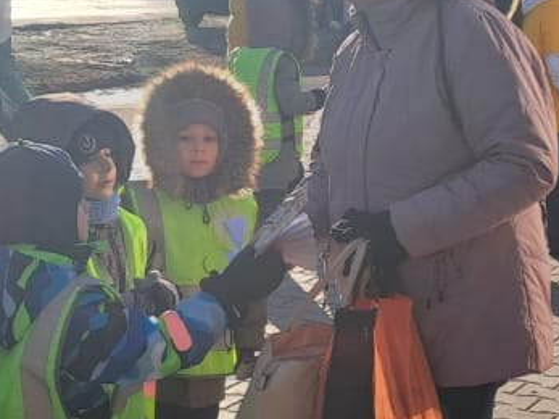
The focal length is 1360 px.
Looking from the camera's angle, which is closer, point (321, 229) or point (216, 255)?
point (321, 229)

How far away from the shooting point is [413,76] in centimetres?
298

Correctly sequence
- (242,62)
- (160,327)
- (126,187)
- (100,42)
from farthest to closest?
(100,42)
(242,62)
(126,187)
(160,327)

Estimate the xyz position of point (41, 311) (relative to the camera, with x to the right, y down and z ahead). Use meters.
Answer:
(-0.50, 0.22, 2.85)

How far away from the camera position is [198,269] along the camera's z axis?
13.3 feet

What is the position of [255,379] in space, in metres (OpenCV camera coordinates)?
(-0.05, 0.37, 3.03)

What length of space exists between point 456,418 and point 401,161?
58 centimetres

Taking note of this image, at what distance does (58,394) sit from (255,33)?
3758mm

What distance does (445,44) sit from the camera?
2.94m

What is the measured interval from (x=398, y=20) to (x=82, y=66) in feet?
46.2

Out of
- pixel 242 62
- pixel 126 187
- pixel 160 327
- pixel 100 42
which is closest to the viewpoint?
pixel 160 327

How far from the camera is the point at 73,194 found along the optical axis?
9.47 ft

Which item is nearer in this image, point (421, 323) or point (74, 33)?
point (421, 323)

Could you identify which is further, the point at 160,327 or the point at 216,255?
the point at 216,255

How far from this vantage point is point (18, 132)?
3466mm

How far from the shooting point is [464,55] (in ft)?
9.58

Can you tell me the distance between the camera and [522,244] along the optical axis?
3.04 meters

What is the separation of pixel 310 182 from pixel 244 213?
736 millimetres

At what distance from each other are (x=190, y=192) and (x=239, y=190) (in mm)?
163

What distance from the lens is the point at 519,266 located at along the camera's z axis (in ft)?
9.91

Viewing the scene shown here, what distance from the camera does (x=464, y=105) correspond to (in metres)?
2.93

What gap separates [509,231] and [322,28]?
54.7 feet

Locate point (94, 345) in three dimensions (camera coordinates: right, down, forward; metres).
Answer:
(-0.38, 0.28, 2.83)
